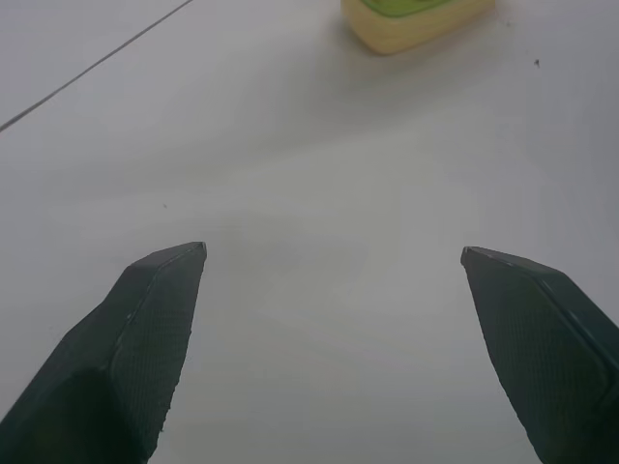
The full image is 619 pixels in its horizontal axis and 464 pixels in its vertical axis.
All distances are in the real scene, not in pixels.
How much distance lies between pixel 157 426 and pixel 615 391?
0.075 m

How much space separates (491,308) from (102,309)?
7.9cm

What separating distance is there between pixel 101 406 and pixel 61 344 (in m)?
0.012

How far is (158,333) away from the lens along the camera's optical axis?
0.231 feet

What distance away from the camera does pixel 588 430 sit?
5.9cm

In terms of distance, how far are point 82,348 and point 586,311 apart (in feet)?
0.270

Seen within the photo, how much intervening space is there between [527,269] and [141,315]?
72 millimetres

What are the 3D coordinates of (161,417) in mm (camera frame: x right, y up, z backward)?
(-28, -35, -71)

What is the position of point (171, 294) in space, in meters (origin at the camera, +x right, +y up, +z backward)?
(-0.027, -0.012, -0.076)

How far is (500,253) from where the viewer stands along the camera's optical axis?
92 millimetres

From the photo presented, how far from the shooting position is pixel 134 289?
68 mm

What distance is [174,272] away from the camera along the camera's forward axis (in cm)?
7.8

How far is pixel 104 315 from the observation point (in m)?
0.063

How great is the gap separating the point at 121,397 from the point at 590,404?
7.2 cm

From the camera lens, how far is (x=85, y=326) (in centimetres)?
6.2

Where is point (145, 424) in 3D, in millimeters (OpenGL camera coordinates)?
(-28, -33, -65)

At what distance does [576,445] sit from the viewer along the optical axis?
0.199 feet

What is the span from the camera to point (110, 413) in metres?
0.058
